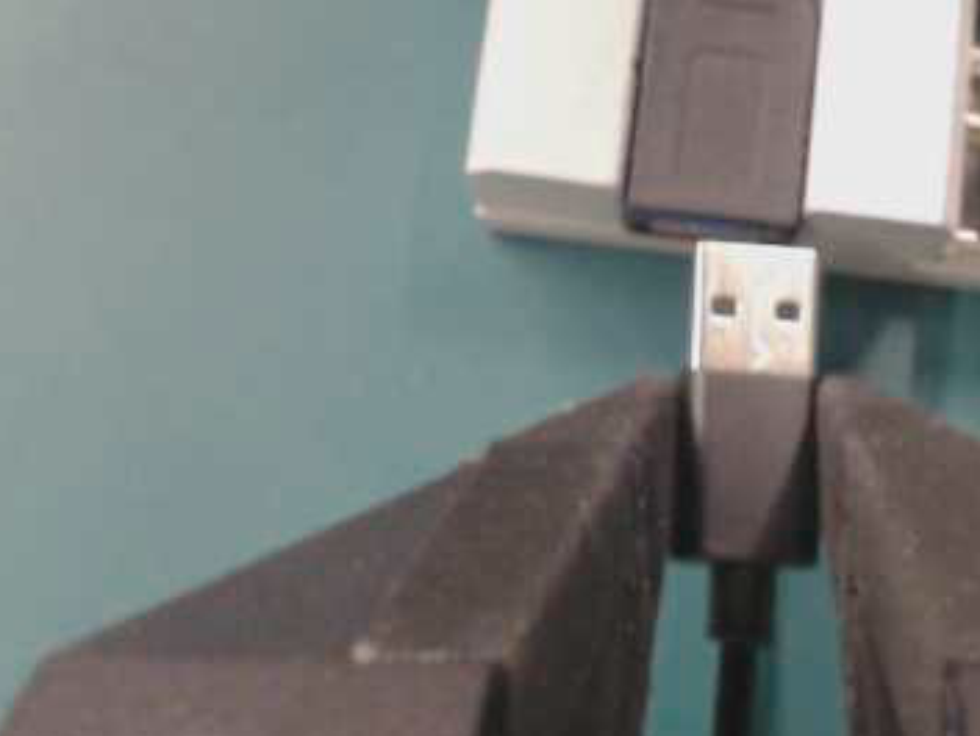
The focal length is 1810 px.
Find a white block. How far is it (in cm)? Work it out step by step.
Pixel: (551, 140)
Edges: (477, 76), (635, 85)
Span in the image = sqrt((635 - 477)**2 + (85 - 76)**2) = 158 px
Real span ~ 1.4 cm
Depth = focal length * real span / span in the image = 1810 * 1.4 / 158 = 16.0 cm
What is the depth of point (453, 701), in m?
0.082
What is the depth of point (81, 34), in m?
0.186
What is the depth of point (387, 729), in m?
0.079
